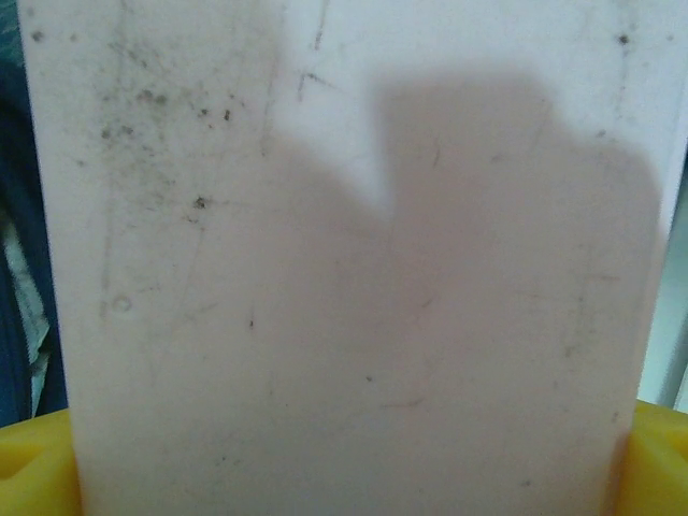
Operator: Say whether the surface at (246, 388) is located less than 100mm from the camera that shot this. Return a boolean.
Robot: True
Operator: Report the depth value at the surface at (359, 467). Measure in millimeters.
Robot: Approx. 69mm.
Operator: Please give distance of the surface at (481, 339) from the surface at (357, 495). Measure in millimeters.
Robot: Approx. 33mm.
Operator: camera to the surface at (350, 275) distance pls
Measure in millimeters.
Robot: Approx. 62mm.
